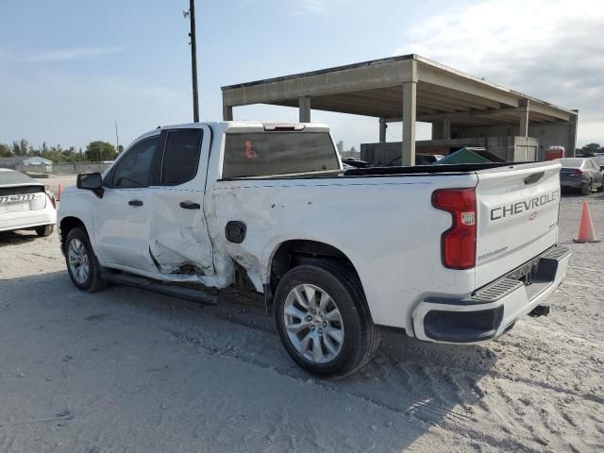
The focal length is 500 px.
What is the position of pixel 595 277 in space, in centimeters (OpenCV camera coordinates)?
(367, 64, 628)

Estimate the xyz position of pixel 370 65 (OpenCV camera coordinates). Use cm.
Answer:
(270, -634, 1983)

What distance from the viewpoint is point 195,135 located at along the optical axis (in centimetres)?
489

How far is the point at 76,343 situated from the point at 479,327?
3.52 m

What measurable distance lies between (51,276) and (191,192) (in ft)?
12.4

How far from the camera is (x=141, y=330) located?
493 cm

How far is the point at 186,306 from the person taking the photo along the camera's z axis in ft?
18.6

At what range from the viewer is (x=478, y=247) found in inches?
121

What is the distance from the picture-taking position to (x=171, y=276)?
5098 mm

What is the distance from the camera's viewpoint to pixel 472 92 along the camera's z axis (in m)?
23.8

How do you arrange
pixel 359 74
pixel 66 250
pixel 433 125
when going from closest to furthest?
pixel 66 250
pixel 359 74
pixel 433 125

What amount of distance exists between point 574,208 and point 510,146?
13.6m

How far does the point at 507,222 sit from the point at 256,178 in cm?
209

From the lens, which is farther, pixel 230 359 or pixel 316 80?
pixel 316 80

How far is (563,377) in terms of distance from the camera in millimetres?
3650

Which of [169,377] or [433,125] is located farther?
[433,125]

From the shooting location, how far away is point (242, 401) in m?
3.48

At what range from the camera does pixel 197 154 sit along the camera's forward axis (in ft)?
15.6

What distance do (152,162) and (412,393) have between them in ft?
11.3

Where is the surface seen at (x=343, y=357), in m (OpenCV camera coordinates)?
(0.30, 0.93, 3.59)

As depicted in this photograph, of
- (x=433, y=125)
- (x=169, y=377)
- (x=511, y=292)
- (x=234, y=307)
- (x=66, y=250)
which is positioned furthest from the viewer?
(x=433, y=125)

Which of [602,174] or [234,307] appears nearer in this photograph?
[234,307]

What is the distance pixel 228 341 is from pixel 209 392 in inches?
38.2
